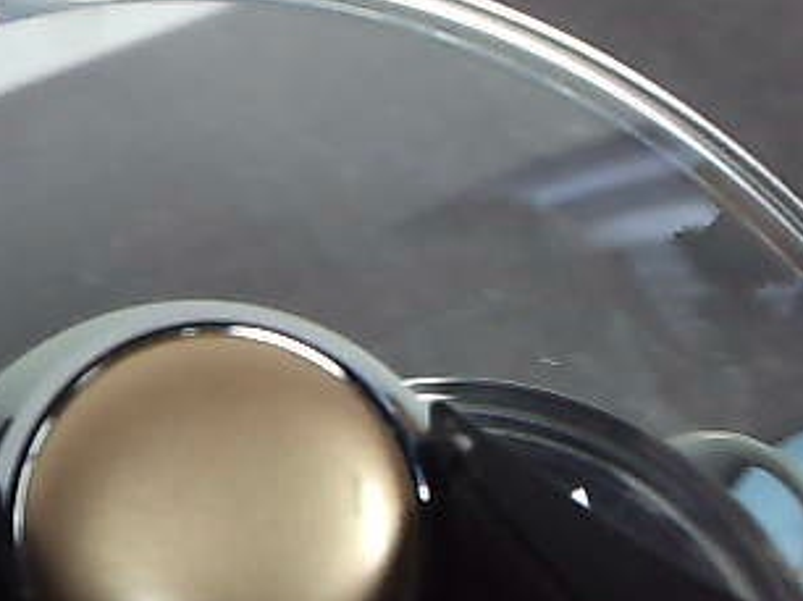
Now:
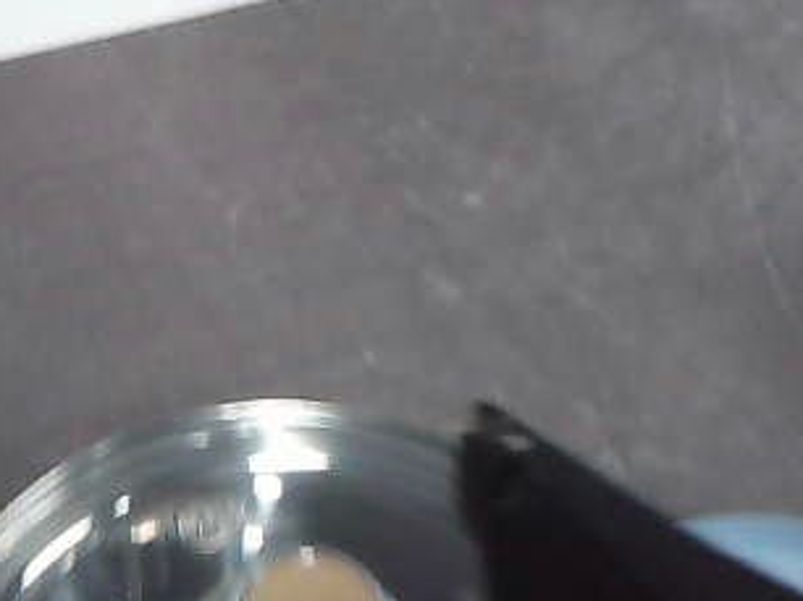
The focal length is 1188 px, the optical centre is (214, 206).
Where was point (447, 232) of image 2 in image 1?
[562, 156]
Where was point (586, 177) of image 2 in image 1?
[698, 82]
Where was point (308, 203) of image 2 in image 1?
[423, 144]
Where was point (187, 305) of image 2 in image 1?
[319, 259]
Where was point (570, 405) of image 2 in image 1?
[697, 316]
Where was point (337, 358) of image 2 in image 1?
[465, 294]
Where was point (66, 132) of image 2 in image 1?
[187, 103]
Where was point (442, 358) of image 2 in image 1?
[567, 283]
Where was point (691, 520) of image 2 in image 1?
out of view
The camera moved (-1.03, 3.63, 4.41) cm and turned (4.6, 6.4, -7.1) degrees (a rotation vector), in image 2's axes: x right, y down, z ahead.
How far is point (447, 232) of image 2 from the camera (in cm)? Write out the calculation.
In image 1: (562, 156)
Lens distortion: small
With the camera's turn undone = (562, 156) rotated by (-4.6, -6.4, 7.1) degrees = (420, 286)
Disparity in y = 286 - 232 = 54 px
Pixels from centre = 286 - 206 = 80 px
Depth = (focal length · move down - pixels from centre · move ahead) / disparity = (1188 · 3.63 - 80 · 4.41) / 54 = (4312.44 - 352.8) / 54 = 3959.64 / 54 = 73.3 cm
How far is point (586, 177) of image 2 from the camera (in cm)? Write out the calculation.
In image 1: (698, 82)
Lens distortion: small
With the camera's turn undone = (698, 82) rotated by (-4.6, -6.4, 7.1) degrees = (554, 231)
Disparity in y = 231 - 177 = 54 px
Pixels from centre = 231 - 206 = 25 px
Depth = (focal length · move down - pixels from centre · move ahead) / disparity = (1188 · 3.63 - 25 · 4.41) / 54 = (4312.44 - 110.25) / 54 = 4202.19 / 54 = 77.8 cm
